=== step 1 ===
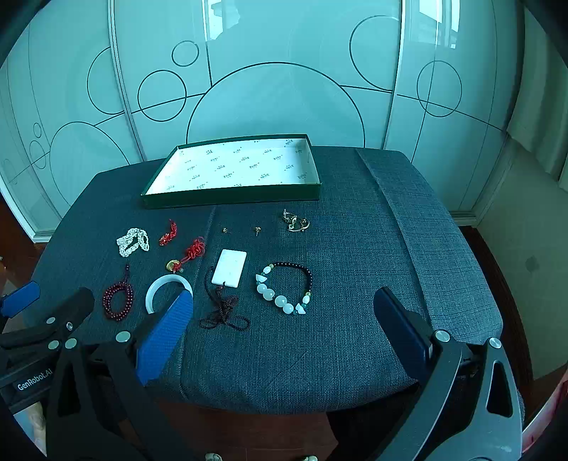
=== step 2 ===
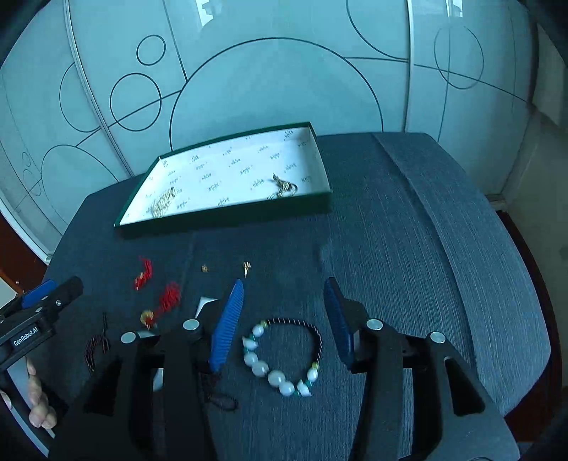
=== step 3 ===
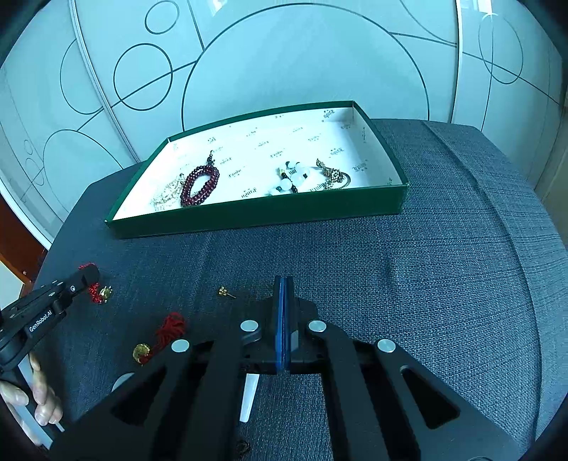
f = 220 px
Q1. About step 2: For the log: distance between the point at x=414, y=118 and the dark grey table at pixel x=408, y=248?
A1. 37.3 cm

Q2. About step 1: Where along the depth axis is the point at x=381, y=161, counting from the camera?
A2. Estimated at 45.8 cm.

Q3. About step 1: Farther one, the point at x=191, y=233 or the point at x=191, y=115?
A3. That would be the point at x=191, y=115.

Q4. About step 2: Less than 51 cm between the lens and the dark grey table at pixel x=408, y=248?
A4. yes

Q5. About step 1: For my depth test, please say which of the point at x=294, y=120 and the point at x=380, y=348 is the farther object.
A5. The point at x=294, y=120 is further away.

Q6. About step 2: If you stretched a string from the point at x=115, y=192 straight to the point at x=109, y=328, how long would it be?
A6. Roughly 36.6 cm.

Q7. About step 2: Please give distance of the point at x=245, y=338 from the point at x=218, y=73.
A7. I get 43.5 cm.

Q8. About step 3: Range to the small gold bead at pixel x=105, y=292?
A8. The depth is 18.3 cm.

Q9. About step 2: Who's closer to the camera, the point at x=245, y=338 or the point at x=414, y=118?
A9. The point at x=245, y=338.

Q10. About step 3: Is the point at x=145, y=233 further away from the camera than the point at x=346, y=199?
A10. yes

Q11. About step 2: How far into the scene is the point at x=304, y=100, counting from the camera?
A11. Maybe 38.1 cm.

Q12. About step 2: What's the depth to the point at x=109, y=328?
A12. I'd estimate 19.5 cm.

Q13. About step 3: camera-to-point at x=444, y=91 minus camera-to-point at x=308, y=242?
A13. Depth difference is 8.4 cm.

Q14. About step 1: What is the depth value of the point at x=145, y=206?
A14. It's 36.2 cm away.

